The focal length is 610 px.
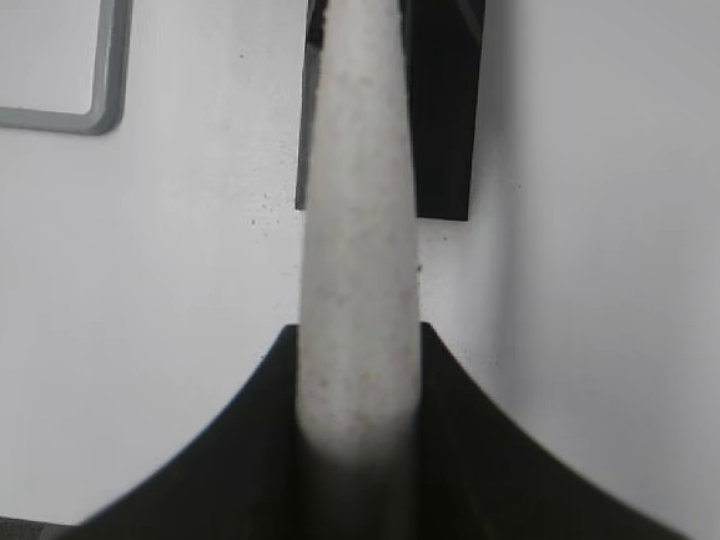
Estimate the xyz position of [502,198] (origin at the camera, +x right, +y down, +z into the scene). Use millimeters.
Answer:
(63, -32, 271)

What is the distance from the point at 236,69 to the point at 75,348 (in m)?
0.15

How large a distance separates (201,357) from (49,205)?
102 millimetres

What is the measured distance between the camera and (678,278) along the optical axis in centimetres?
26.7

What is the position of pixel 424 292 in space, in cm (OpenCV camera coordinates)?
(3.0, 1.0, 27.9)

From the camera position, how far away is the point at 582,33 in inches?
10.27

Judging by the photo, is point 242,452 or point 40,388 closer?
point 242,452

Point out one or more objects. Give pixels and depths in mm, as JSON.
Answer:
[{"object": "white handle", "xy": [357, 268], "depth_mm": 83}]

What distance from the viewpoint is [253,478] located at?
0.07m

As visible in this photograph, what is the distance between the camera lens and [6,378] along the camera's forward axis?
0.30 meters

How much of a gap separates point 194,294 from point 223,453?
0.725 ft

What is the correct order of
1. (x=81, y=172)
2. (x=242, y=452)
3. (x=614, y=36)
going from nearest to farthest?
(x=242, y=452) → (x=614, y=36) → (x=81, y=172)

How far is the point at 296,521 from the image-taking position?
8.9 centimetres

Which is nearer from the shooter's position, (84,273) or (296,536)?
(296,536)

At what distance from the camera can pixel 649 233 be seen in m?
0.27

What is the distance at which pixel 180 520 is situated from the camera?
6.4cm

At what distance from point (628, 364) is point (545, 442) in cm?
5.0

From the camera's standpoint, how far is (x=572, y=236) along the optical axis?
0.27 metres
